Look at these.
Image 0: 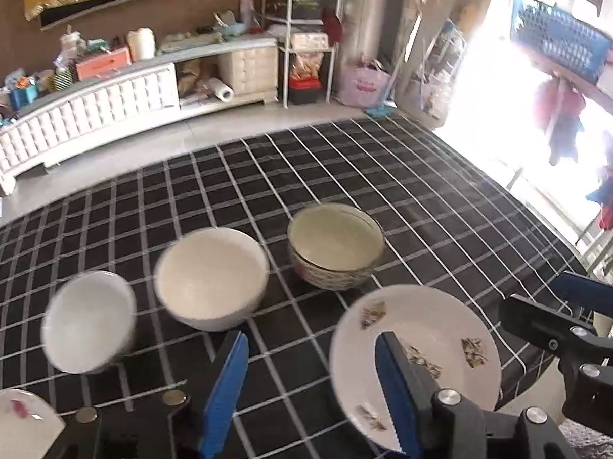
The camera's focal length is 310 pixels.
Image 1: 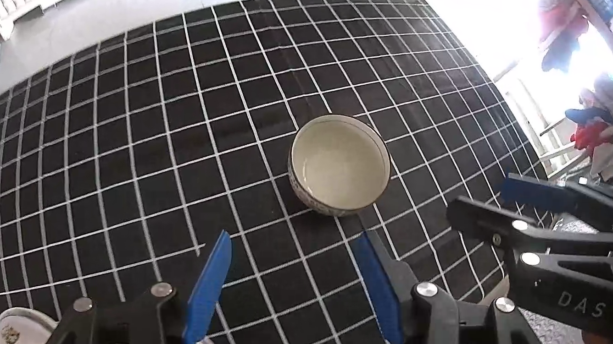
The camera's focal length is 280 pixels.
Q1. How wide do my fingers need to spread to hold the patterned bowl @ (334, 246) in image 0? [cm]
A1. I'd put it at 10.5 centimetres.

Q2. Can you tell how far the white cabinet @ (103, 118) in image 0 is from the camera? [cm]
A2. Roughly 119.9 centimetres from the viewpoint.

